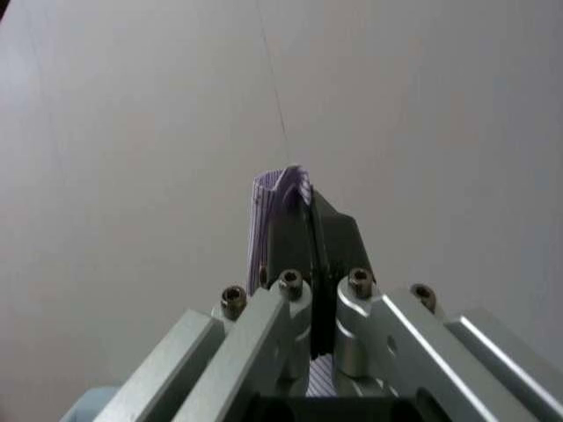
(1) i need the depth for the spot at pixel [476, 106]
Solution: 0.455m or so.
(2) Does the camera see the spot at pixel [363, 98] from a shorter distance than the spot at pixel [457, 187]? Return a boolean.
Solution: False
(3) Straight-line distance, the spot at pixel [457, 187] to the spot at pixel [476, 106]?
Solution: Best guess: 0.100m.
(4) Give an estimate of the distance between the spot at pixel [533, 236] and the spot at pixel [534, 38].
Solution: I get 0.220m.
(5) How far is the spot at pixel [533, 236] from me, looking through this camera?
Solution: Estimated at 0.426m.
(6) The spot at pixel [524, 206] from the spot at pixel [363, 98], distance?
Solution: Estimated: 0.292m.
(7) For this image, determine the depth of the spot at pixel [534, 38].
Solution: About 0.413m from the camera.
